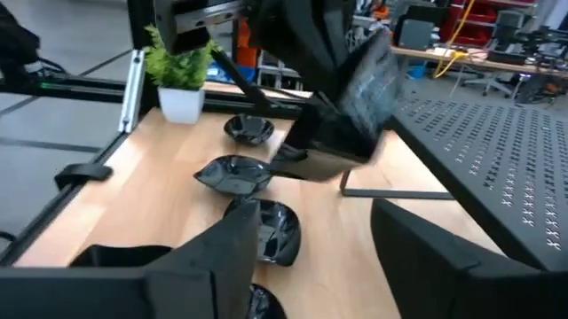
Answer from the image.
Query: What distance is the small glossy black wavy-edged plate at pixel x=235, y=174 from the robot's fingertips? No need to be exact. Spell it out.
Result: Twenty-eight centimetres.
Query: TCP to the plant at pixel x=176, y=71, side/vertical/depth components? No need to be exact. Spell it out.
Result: Left nineteen centimetres / up three centimetres / forward thirty-eight centimetres.
